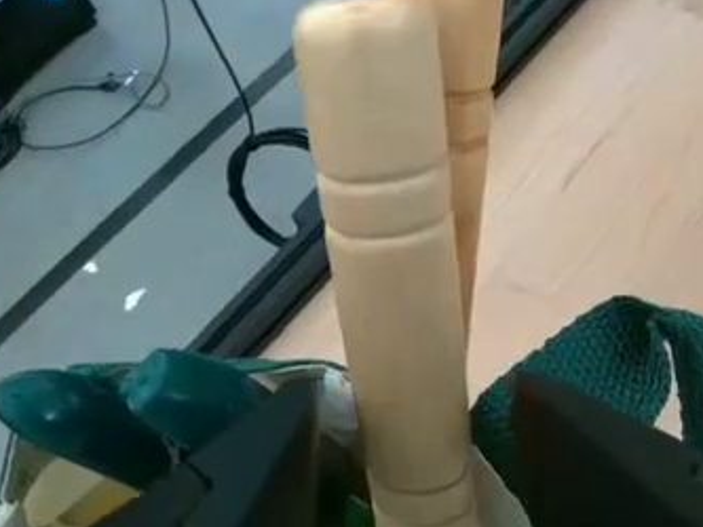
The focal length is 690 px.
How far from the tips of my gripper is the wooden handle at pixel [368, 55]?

Around 0.054 m to the wooden handle at pixel [368, 55].

